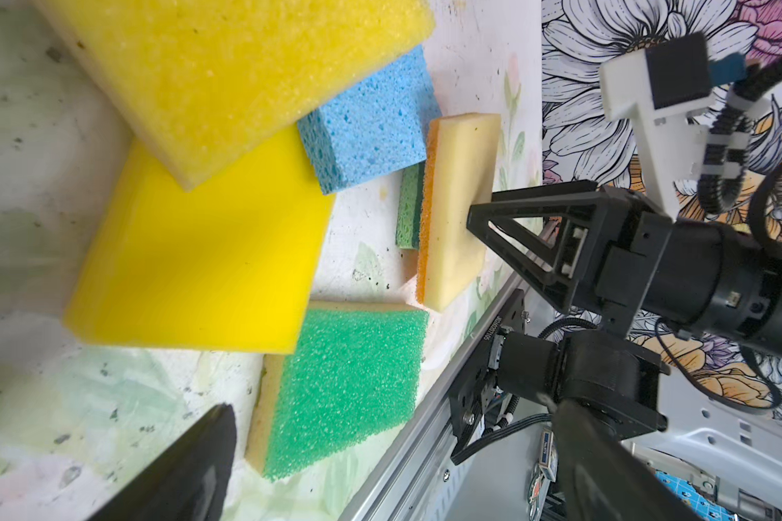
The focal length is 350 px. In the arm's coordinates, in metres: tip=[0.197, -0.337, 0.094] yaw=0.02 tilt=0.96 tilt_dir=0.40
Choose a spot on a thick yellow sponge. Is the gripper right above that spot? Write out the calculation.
Thick yellow sponge: at (220, 24)
Going straight down, the gripper lands at: (266, 352)
Gap right in the picture ≈ -0.017 m
Gap up in the picture ≈ 0.100 m
Picture right, in the arm's axes = (cos(yaw), sin(yaw)) = (cos(0.02), sin(0.02)) = (1.000, 0.020)
Picture up, in the arm's axes = (-sin(yaw), cos(yaw)) = (-0.020, 1.000)
Move = gap right × picture right + gap up × picture up = -0.017 × (1.000, 0.020) + 0.100 × (-0.020, 1.000) = (-0.019, 0.100) m
Target = tip + move = (0.197, -0.337) + (-0.019, 0.100) = (0.178, -0.237) m
Distance to move = √((-0.019)² + 0.100²) = 0.102 m
Lined up (within 0.02 m)? 0.102 ≥ 0.02, so no
